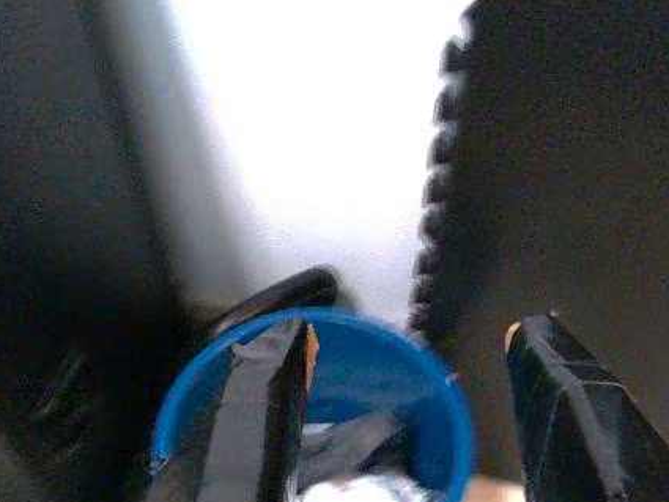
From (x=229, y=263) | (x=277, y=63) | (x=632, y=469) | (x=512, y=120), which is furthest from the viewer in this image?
(x=229, y=263)

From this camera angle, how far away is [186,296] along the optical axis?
101.6cm

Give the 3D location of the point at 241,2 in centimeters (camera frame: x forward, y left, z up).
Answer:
(65.3, 9.3, 25.1)

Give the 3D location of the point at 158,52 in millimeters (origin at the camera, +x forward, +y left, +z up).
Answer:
(727, 198, 223)

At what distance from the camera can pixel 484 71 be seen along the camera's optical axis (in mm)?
453

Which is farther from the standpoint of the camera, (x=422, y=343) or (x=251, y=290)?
(x=251, y=290)

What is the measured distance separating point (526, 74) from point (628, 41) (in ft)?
0.219

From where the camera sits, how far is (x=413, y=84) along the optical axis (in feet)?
2.134

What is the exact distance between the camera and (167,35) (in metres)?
0.707

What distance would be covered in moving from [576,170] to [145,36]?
19.31 inches

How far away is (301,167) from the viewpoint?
0.779 m

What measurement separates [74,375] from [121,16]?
387 millimetres

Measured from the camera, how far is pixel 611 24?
0.404 metres

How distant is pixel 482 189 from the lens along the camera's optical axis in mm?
519

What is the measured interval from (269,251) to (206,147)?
0.567 feet

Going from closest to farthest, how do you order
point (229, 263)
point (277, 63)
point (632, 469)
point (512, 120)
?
point (632, 469), point (512, 120), point (277, 63), point (229, 263)

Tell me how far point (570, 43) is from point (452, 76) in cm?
19.5

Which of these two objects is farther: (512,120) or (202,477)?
(512,120)

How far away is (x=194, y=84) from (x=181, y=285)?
36.5cm

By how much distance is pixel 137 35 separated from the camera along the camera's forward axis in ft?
2.353

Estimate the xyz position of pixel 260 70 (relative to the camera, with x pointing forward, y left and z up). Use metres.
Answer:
(0.701, 0.080, 0.196)

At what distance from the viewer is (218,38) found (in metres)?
0.691
